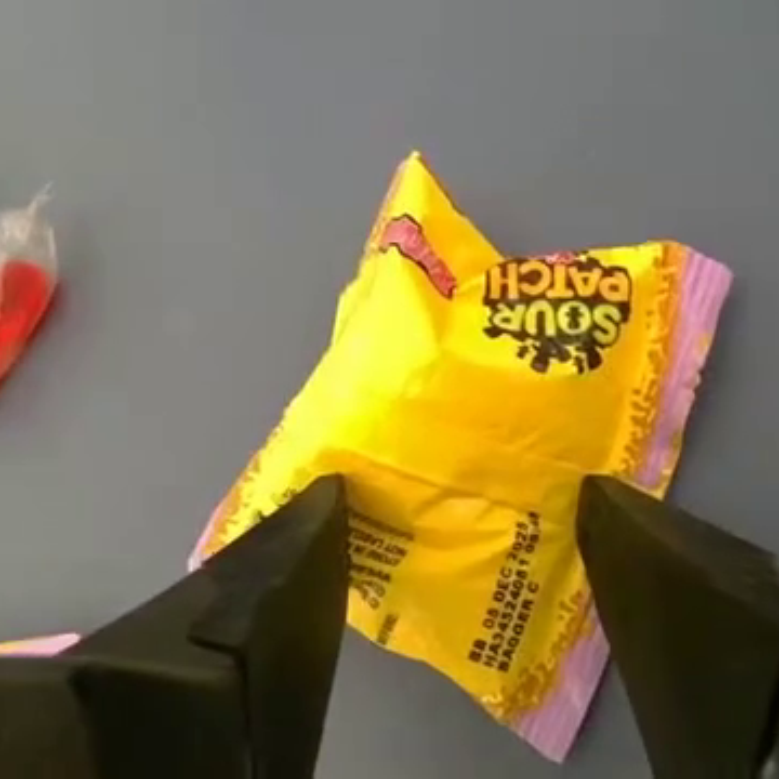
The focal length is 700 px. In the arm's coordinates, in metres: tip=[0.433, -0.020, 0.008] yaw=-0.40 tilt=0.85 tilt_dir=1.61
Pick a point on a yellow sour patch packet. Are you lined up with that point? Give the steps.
Yellow sour patch packet: pixel (500, 442)
Spot straight below the gripper: (475, 518)
Error right in the image: about 0.007 m
Error up in the image: about 0.009 m
Image right, in the arm's axes = (cos(yaw), sin(yaw)) = (cos(-0.40), sin(-0.40)) = (0.921, -0.389)
Image up, in the arm's axes = (-sin(yaw), cos(yaw)) = (0.389, 0.921)
Move = error right * image right + error up * image up = 0.007 * (0.921, -0.389) + 0.009 * (0.389, 0.921) = (0.010, 0.006) m
New position = tip + move = (0.433, -0.020) + (0.010, 0.006) = (0.443, -0.014) m
Distance to move = sqrt(0.010^2 + 0.006^2) = 0.012 m
Lined up (within 0.02 m)? 0.012 < 0.02, so yes
